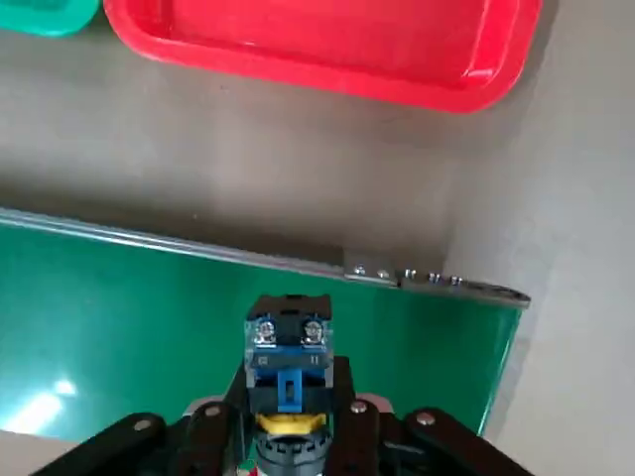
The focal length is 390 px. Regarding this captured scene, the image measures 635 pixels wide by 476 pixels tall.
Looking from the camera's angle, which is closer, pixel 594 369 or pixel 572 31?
pixel 572 31

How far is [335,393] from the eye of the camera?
12.1 centimetres

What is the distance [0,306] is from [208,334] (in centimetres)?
13.6

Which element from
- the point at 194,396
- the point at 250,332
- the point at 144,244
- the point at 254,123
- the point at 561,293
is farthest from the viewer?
the point at 561,293

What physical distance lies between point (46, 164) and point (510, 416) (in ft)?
1.40

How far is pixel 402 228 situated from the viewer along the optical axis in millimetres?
291

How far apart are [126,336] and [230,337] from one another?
6.9cm

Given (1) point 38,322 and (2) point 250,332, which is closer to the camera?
(2) point 250,332

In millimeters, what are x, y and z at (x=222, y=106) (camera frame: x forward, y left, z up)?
(276, 69, 96)

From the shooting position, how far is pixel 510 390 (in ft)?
1.05

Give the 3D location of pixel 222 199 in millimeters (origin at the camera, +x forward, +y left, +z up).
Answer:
(292, 73, 30)

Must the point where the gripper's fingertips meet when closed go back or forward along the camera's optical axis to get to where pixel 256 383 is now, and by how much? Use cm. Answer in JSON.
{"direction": "back", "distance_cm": 2.7}

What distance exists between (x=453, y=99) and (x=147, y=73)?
21.2 cm

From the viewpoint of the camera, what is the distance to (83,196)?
296mm

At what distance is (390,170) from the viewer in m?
0.28

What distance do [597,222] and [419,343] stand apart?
0.560 ft

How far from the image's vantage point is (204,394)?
25.4cm

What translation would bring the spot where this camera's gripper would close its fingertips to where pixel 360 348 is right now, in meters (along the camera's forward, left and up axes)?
(0.087, -0.035, -0.014)

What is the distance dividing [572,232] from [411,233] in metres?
0.12

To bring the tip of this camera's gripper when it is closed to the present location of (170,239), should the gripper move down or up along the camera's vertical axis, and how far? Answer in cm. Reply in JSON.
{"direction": "up", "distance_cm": 5.5}

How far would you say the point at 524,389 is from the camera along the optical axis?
31.8 cm

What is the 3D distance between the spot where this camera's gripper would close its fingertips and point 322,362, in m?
0.03

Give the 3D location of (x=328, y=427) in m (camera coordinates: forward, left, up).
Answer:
(0.129, -0.003, -0.063)

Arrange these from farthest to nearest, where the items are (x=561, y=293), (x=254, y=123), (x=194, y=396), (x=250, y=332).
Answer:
(x=561, y=293) → (x=254, y=123) → (x=194, y=396) → (x=250, y=332)

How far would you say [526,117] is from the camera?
0.884 ft

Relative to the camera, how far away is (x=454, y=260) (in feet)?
0.97

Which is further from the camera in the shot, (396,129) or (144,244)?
(396,129)
